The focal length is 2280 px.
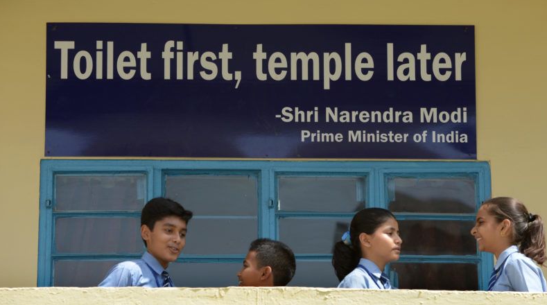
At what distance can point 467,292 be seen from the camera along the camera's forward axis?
8.94 metres

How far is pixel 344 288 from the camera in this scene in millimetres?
9265

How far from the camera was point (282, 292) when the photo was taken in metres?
8.95

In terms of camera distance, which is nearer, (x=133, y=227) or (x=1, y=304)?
(x=1, y=304)

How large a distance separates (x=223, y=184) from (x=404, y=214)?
94 cm

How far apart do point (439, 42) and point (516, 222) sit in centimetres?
260

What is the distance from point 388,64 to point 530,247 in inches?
104

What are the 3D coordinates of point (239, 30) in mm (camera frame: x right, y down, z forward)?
(-176, -631, 11828)

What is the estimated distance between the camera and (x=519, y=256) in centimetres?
920

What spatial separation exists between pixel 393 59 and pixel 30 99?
188 centimetres

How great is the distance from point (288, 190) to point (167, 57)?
3.06ft

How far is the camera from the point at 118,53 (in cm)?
1172

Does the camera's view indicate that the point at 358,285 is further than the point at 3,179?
No

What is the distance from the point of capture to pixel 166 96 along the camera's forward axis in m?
11.7

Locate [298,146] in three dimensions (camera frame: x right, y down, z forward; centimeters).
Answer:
(13, -3, 1162)

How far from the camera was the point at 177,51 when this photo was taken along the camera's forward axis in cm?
1174

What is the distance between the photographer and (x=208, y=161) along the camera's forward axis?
11563 mm

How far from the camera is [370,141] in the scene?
459 inches

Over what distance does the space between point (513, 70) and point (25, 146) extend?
255cm

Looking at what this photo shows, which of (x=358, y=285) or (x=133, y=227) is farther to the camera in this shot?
(x=133, y=227)

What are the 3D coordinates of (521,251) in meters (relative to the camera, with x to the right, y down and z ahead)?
(1.02, 0.41, 9.41)
